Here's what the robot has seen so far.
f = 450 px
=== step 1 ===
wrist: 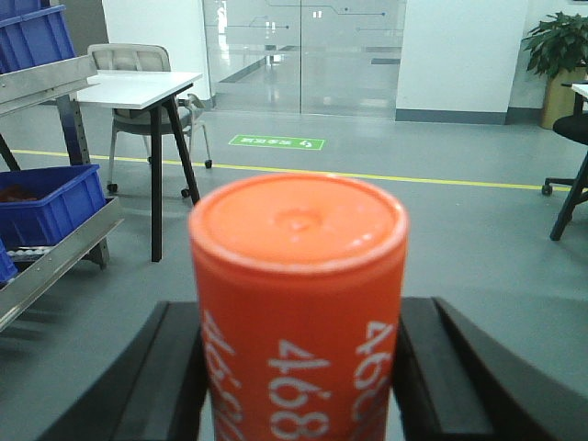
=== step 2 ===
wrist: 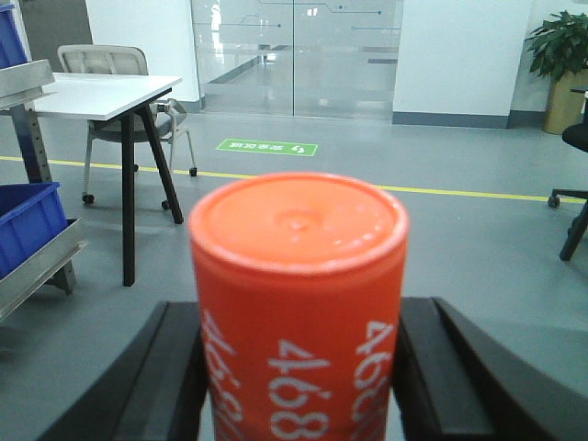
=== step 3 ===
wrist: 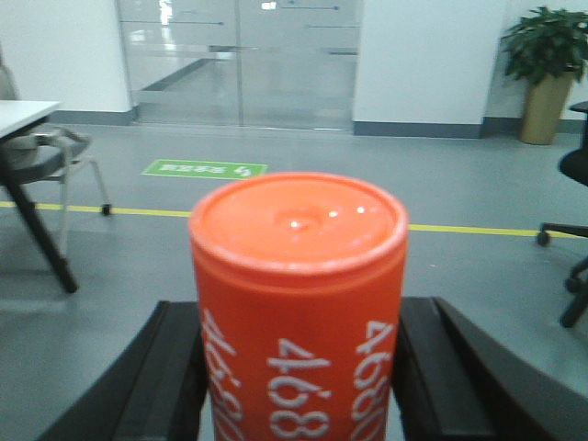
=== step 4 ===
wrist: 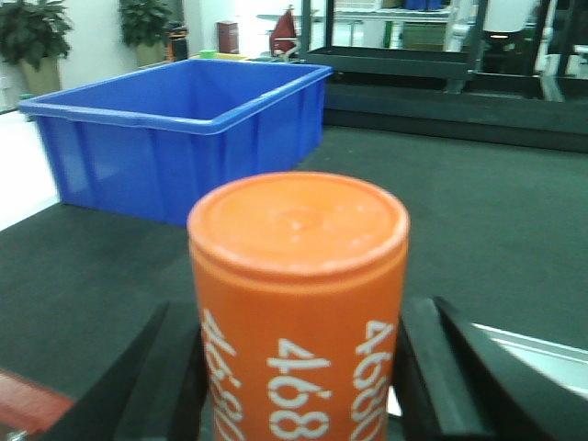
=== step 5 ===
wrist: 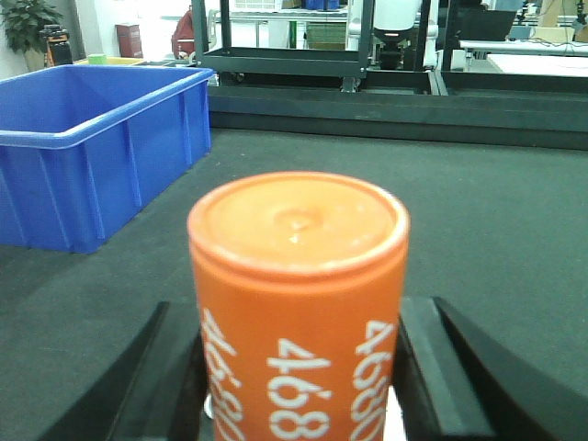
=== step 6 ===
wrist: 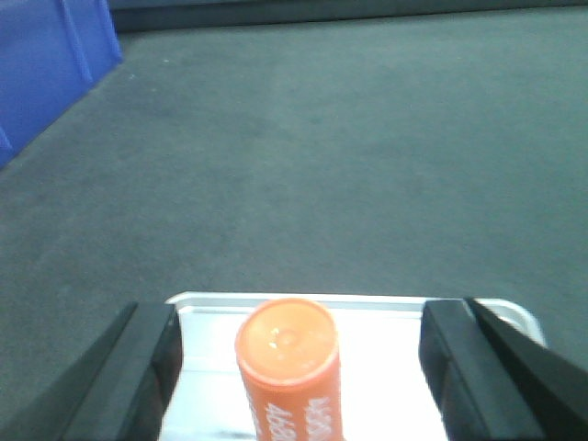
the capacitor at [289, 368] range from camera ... 17 centimeters
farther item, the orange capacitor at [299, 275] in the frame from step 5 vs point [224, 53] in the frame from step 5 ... point [224, 53] in the frame from step 5
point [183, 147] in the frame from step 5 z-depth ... 85 centimeters
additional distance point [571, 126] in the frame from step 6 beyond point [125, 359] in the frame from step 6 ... 37 centimeters
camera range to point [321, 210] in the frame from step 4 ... 10 centimeters
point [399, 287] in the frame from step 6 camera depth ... 31 centimeters
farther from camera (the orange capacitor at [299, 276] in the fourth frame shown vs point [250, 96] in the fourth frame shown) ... point [250, 96] in the fourth frame shown
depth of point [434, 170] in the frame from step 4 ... 89 centimeters
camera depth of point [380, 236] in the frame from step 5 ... 8 centimeters
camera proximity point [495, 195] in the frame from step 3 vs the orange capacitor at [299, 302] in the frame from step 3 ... the orange capacitor at [299, 302] in the frame from step 3
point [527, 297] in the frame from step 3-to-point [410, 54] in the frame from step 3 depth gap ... 149 centimeters
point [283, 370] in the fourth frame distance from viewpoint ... 8 centimeters
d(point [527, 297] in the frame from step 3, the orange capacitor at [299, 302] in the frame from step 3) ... 191 centimeters
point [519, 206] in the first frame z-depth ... 254 centimeters
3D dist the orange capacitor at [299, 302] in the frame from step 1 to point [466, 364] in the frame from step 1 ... 3 centimeters
